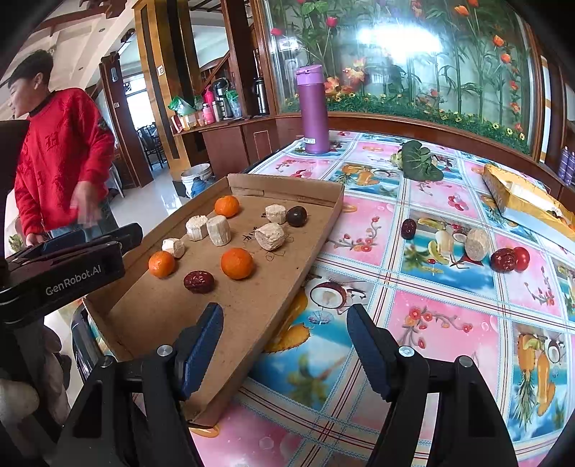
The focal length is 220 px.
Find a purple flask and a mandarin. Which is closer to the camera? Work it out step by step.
Purple flask: at (310, 77), depth: about 37.1 cm
Mandarin: at (236, 263), depth: about 20.3 cm
Depths: 20.3 < 37.1
Answer: mandarin
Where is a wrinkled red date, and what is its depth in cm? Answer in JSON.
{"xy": [198, 281], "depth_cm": 19.9}
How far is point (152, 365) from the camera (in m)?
0.061
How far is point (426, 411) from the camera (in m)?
0.099
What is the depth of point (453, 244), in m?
0.214
